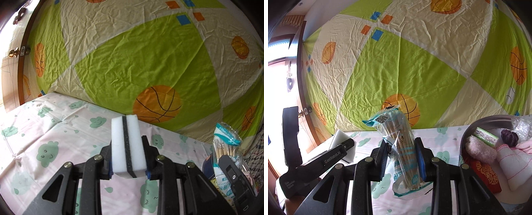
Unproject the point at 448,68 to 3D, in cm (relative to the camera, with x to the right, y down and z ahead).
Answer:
(14.3, -13.3, 25.6)

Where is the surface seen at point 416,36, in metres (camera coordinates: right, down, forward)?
(0.047, -0.237, 0.241)

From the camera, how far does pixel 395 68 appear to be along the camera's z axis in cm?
29.7

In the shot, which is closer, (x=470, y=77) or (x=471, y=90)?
(x=470, y=77)

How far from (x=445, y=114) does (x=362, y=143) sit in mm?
338

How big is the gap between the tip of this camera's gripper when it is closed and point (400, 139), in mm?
29

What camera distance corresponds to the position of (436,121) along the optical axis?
1.161ft

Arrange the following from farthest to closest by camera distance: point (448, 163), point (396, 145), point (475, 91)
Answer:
point (475, 91)
point (448, 163)
point (396, 145)

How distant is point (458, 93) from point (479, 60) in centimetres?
14.0

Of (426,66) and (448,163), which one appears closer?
(448,163)

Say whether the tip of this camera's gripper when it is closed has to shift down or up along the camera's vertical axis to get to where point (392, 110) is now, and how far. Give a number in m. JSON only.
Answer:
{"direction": "up", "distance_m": 0.040}

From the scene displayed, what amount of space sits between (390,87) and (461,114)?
0.27 metres

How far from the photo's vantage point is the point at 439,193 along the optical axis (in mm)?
42

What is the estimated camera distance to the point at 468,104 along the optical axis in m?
0.29

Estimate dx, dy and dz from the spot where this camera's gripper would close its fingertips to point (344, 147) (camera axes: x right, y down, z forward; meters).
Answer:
(-0.102, 0.024, 0.026)

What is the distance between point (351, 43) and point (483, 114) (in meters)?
0.59

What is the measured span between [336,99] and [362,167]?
47.1cm

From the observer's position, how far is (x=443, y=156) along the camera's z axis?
22.2 centimetres

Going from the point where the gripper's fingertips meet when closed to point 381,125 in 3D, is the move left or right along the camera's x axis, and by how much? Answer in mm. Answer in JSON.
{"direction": "left", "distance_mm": 22}

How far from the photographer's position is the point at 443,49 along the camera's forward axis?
9.32 inches

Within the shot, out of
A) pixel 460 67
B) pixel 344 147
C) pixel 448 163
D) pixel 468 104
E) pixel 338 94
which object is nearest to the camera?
pixel 344 147

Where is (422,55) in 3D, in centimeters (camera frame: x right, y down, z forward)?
(6.4, -17.1, 26.0)

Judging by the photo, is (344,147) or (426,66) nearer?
(344,147)

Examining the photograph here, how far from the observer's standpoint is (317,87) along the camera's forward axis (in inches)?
17.44

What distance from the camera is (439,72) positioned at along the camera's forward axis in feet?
0.88

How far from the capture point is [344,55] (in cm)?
32.6

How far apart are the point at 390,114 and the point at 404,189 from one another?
8.4 centimetres
